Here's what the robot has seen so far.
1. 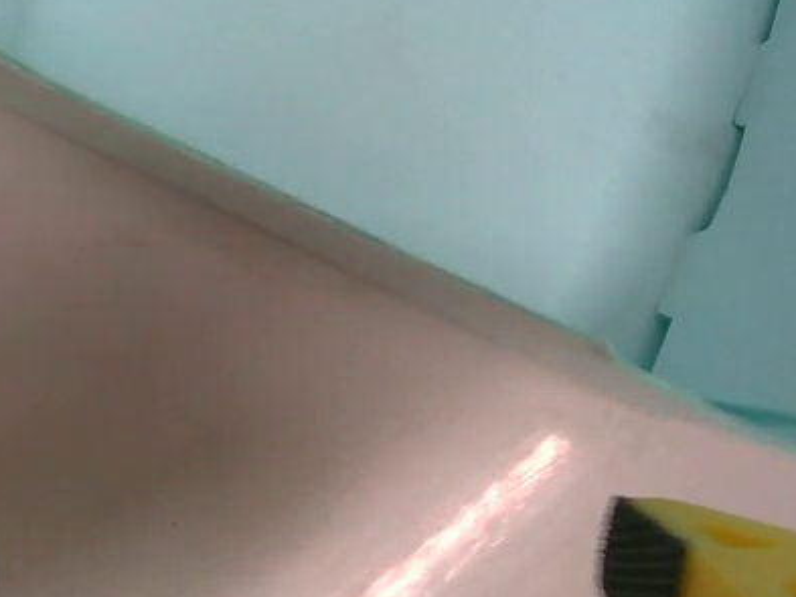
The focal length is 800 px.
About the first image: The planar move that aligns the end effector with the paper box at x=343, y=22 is 0.4 in right and 1.8 in up.
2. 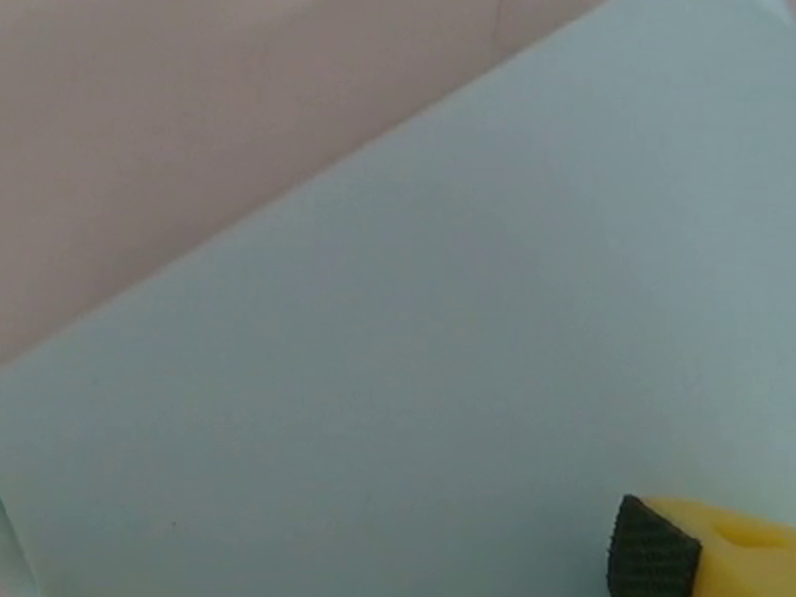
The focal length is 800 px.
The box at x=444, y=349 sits 1.4 in from the gripper's fingertips.
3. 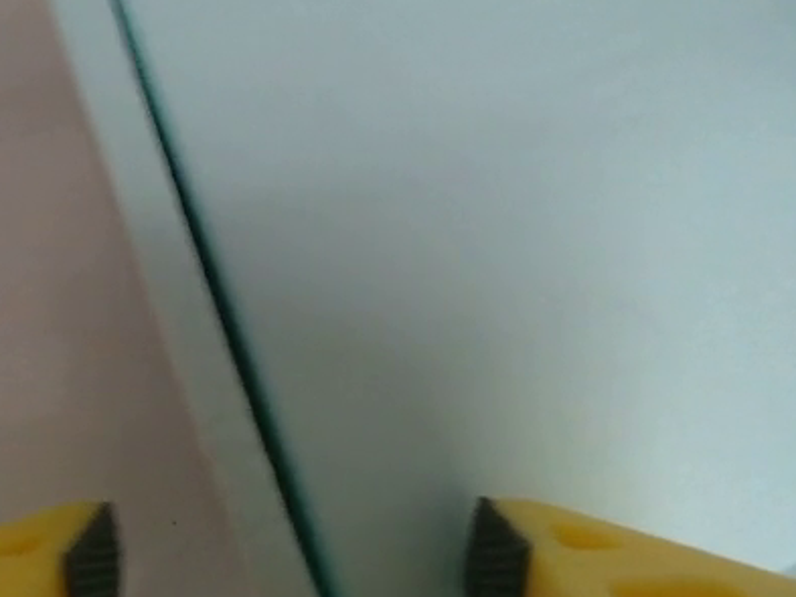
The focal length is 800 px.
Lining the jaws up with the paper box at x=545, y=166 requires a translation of 1.3 in right and 1.5 in up.
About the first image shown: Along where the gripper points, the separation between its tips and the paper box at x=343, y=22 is 3.1 in.
